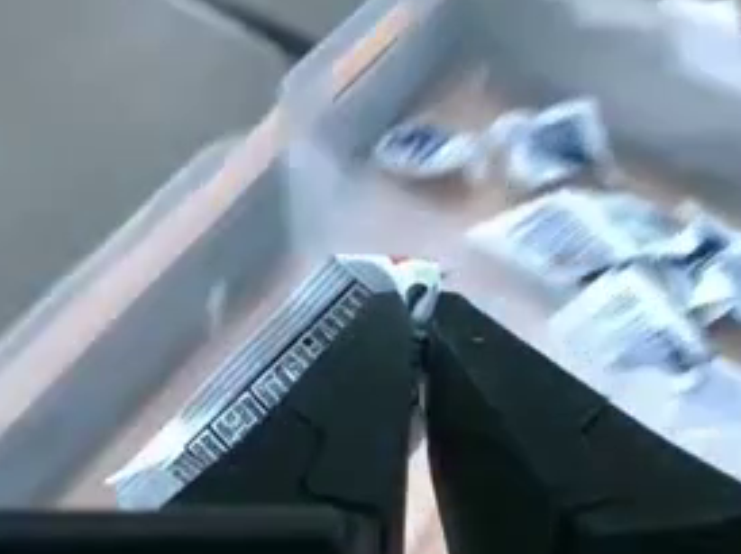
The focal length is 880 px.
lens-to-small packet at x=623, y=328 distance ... 30 cm
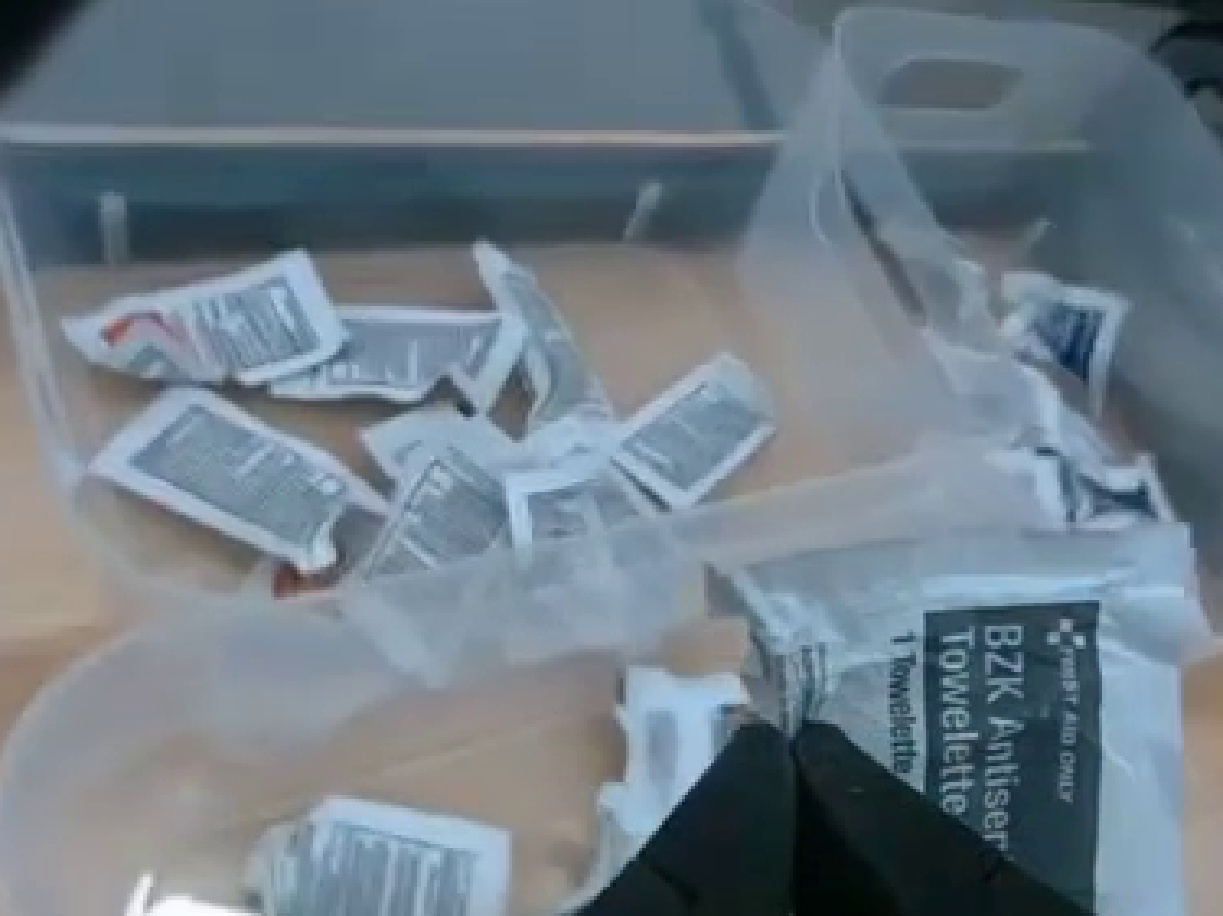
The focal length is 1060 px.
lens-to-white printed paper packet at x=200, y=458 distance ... 24 cm
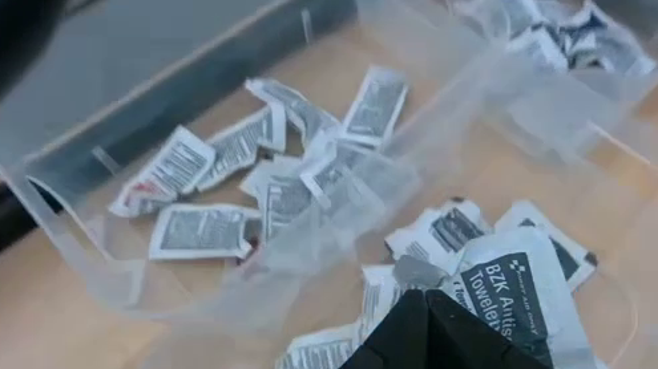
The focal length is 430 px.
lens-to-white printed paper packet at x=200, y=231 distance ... 22 cm
